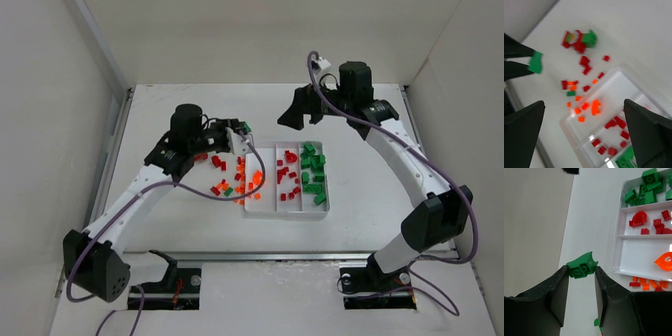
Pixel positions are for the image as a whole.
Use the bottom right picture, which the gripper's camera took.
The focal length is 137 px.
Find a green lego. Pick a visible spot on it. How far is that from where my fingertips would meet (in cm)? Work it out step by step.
Where the fingertips would meet: at (581, 268), depth ≈ 14.9 cm
Green lego: at (584, 261), depth ≈ 13.9 cm
Ahead = object depth - fingertip depth = 13.9 - 14.9 = -1.0 cm
Right of the fingertips ≈ 0.4 cm
Down from the fingertips ≈ -0.9 cm
Distance = sqrt(ahead^2 + right^2 + down^2) = sqrt((-1.0)^2 + 0.4^2 + (-0.9)^2) = 1.4 cm
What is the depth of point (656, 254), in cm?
34.4
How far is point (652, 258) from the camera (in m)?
0.349
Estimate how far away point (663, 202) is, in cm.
32.6
